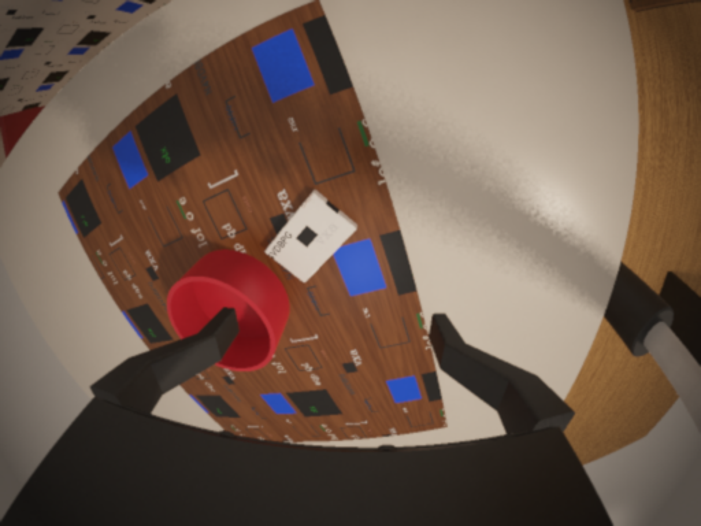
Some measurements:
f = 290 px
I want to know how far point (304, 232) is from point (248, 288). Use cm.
6 centimetres
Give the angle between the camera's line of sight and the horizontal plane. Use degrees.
61°
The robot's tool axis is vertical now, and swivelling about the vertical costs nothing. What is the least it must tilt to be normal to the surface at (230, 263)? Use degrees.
90°
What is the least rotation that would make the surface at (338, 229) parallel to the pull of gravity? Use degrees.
90°
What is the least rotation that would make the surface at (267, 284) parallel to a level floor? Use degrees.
90°
